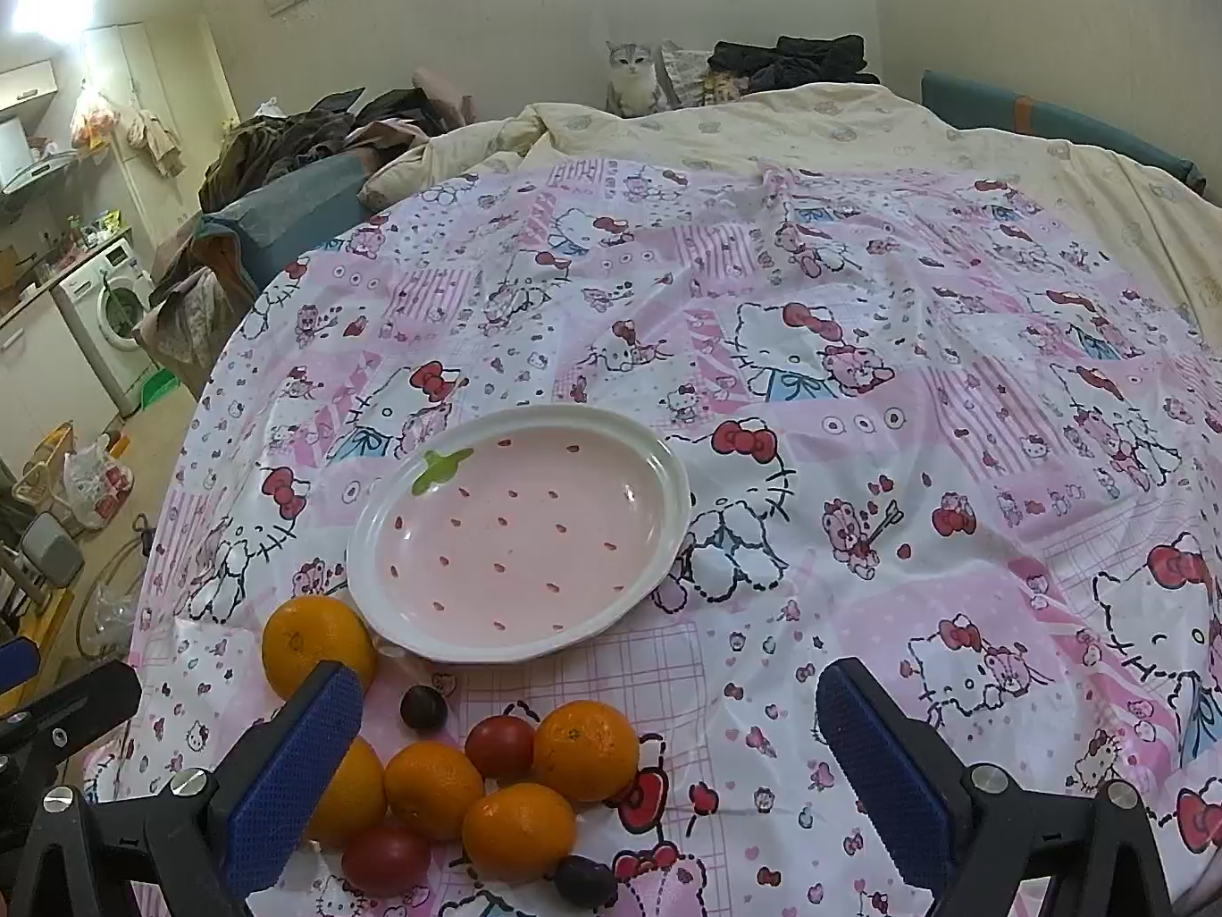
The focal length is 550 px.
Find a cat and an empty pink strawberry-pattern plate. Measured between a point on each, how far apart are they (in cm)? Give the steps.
Cat: at (633, 79), depth: about 107.5 cm
Empty pink strawberry-pattern plate: at (520, 540), depth: about 32.5 cm
Offset across the image: about 110.6 cm
Depth offset = 107.5 - 32.5 = 75.0 cm
Distance = sqrt(offset across the image^2 + depth offset^2) = sqrt(110.6^2 + 75.0^2) = 133.6 cm
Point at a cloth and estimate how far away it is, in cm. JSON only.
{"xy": [926, 468], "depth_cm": 28.7}
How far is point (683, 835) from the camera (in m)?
0.184
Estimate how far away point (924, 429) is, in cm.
30.2
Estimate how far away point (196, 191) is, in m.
2.133
